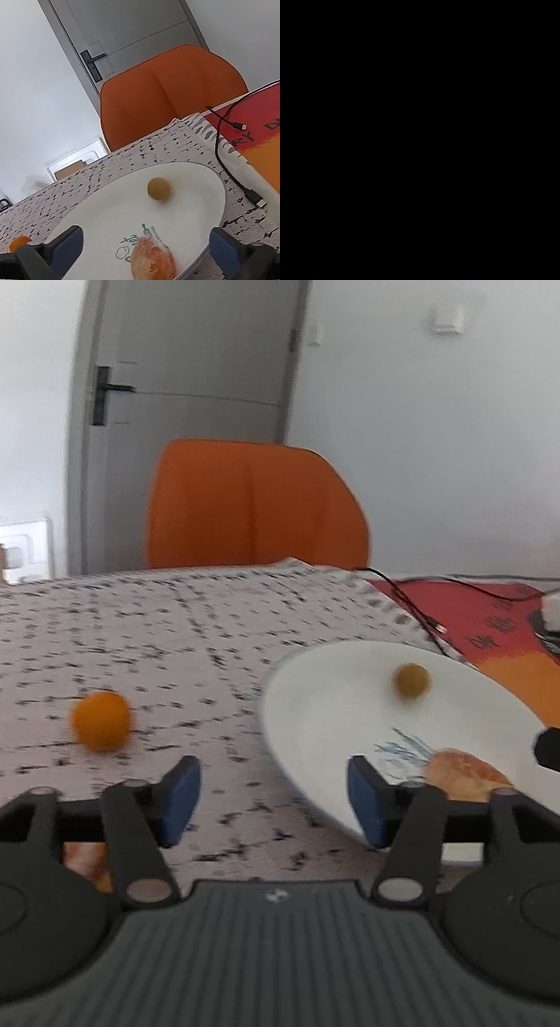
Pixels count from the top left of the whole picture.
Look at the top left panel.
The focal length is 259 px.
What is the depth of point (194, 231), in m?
0.223
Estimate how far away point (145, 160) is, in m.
0.444
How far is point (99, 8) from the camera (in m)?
1.456
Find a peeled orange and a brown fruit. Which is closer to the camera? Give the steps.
Peeled orange: pixel (153, 263), depth: about 18.6 cm
Brown fruit: pixel (158, 188), depth: about 28.5 cm
Comparison: 18.6 < 28.5
Closer to the camera: peeled orange
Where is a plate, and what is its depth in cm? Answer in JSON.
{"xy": [103, 217], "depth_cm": 30.6}
